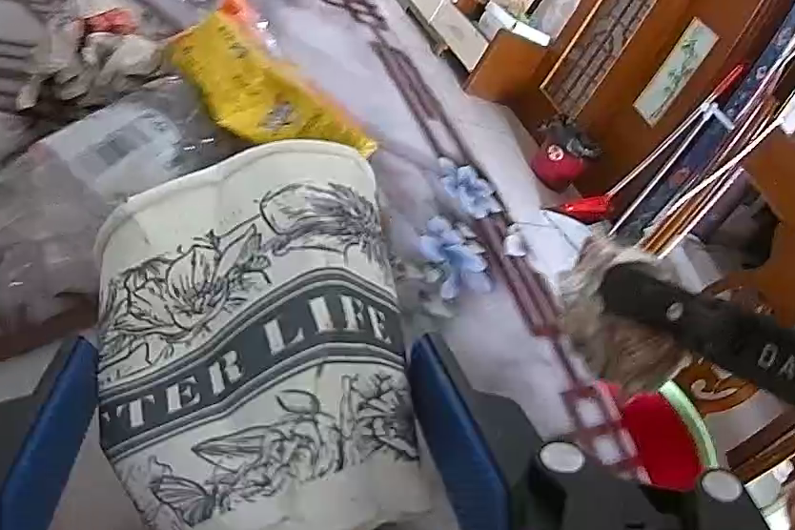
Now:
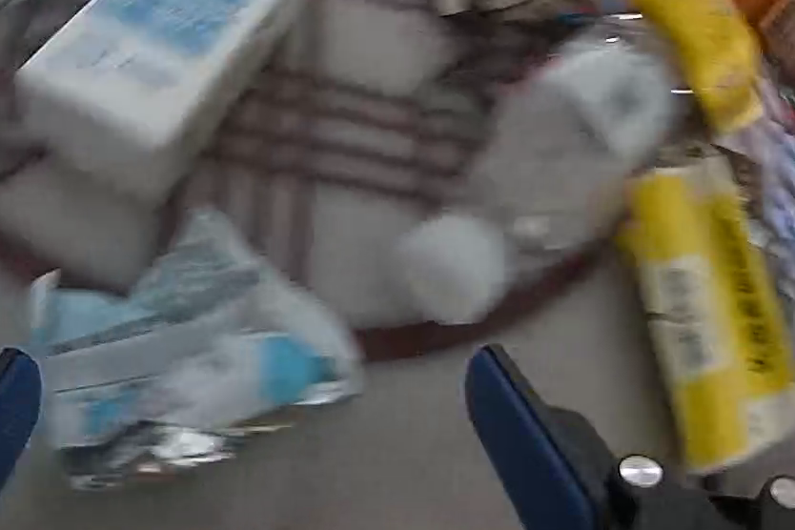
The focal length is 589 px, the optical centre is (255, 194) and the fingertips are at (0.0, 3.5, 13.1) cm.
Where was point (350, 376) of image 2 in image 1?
out of view
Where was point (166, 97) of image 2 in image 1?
out of view
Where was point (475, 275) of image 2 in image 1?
out of view
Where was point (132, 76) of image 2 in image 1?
out of view
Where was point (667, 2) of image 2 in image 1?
[196, 58]
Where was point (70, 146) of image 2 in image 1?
out of view
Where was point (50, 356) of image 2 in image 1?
out of view
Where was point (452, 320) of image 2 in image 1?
out of view
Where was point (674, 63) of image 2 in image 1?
[204, 112]
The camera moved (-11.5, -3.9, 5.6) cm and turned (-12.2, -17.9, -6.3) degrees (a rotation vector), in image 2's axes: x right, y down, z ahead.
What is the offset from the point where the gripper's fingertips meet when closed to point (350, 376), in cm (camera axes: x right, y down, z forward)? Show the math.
Same point in image 1: out of view, so can't triangulate
Depth by eye ~ 16.5 cm
Right of the camera ~ 2.8 cm
Down from the camera ~ 5.3 cm
From the fingertips = (right, down, depth) - fingertips = (2.8, 5.3, 16.5) - (0.0, 3.5, 13.1) = (2.8, 1.8, 3.4) cm
Would closing now pinch that exact spot? no
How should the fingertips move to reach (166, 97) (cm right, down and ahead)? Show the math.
Same point in image 1: out of view, so can't triangulate
Depth by eye ~ 16.6 cm
Right of the camera = (x - centre x) * depth / focal length = (166 - 255) * 16.6 / 589 = -2.5 cm
Down from the camera = (y - centre y) * depth / focal length = (97 - 194) * 16.6 / 589 = -2.7 cm
From the fingertips = (right, down, depth) - fingertips = (-2.5, -2.7, 16.6) - (0.0, 3.5, 13.1) = (-2.5, -6.2, 3.5) cm
Would closing now pinch that exact spot? no
